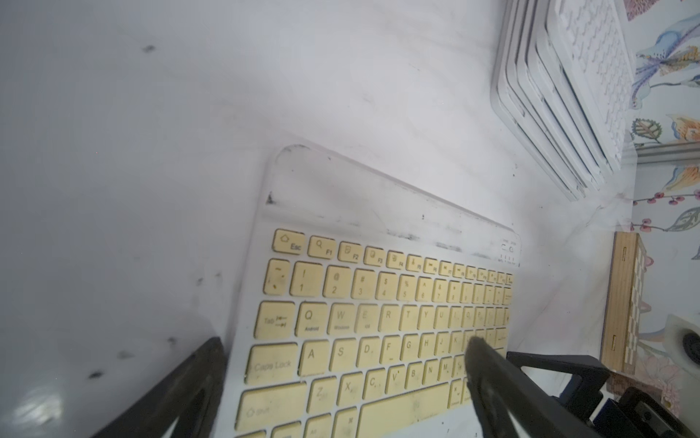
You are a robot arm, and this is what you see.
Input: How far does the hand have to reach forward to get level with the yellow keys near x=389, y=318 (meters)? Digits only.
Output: 0.039
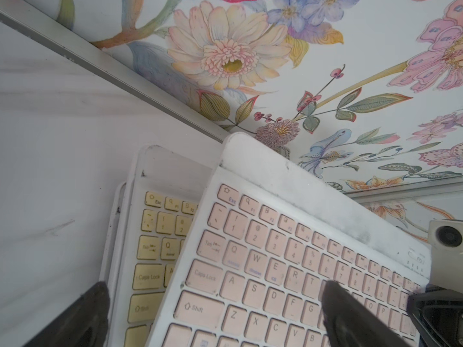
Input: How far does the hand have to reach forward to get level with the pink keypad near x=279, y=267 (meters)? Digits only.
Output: 0.037
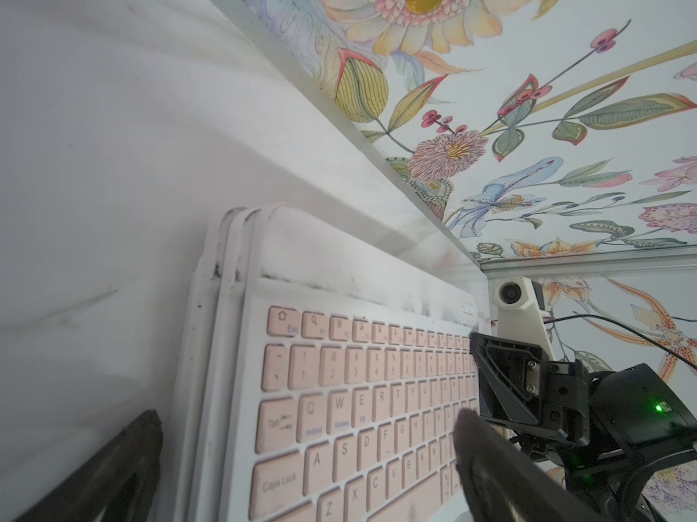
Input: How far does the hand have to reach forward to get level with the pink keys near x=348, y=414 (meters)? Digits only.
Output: 0.020
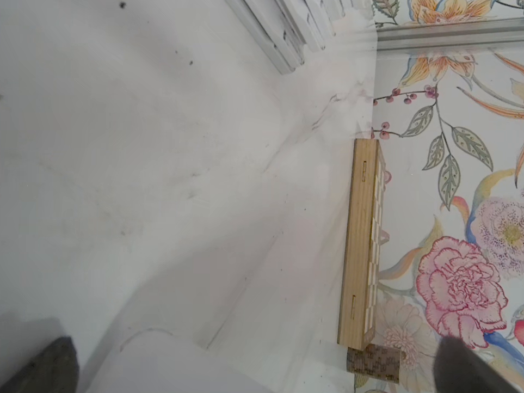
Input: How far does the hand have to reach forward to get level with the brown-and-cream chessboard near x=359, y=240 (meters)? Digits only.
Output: 0.295
